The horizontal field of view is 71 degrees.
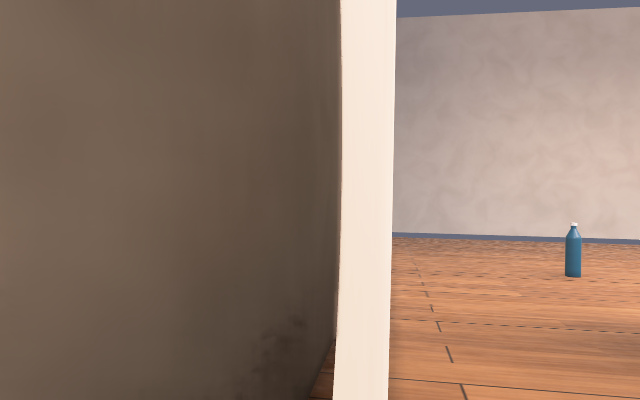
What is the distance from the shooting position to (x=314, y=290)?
0.902 metres

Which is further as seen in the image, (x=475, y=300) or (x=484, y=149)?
(x=484, y=149)

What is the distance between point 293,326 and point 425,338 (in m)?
0.676

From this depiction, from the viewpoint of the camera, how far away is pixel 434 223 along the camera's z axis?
6.363 metres

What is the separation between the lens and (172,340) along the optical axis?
31.8cm

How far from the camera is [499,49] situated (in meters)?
6.254

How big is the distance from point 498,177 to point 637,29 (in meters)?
2.642

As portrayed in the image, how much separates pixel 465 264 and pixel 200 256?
2.806m

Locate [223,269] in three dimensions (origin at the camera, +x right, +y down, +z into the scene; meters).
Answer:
(-0.089, 0.064, 0.411)

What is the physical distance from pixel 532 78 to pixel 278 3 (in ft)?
21.317

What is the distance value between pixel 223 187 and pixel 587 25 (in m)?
7.175

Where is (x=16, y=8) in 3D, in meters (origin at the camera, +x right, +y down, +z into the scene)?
(-0.123, -0.078, 0.182)

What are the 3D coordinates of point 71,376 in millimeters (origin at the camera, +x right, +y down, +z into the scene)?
(-121, 86, 217)

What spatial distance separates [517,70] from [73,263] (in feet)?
22.598

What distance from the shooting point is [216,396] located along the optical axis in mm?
401

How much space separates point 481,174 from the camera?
6270mm

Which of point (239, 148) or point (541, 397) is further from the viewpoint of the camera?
point (541, 397)

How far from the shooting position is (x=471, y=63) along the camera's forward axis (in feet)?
20.709

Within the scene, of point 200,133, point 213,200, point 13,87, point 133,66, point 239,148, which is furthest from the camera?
point 239,148

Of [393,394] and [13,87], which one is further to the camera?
[393,394]

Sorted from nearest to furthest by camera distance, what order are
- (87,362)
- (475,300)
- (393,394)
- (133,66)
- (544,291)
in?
(87,362) → (133,66) → (393,394) → (475,300) → (544,291)

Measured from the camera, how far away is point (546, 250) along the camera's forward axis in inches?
159.89

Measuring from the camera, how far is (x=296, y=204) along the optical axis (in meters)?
0.718
